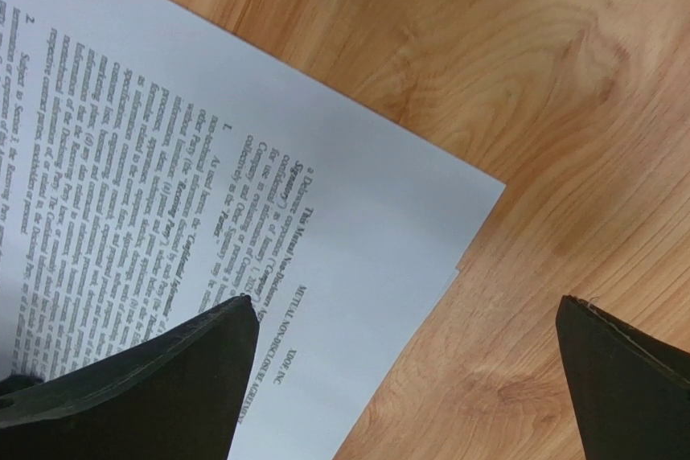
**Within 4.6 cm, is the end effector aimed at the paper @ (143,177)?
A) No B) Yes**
A) No

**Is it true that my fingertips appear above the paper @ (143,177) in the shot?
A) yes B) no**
B) no

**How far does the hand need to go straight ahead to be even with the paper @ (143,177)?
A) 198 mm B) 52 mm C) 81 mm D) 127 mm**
B) 52 mm

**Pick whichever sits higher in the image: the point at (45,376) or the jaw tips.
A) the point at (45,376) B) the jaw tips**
B) the jaw tips

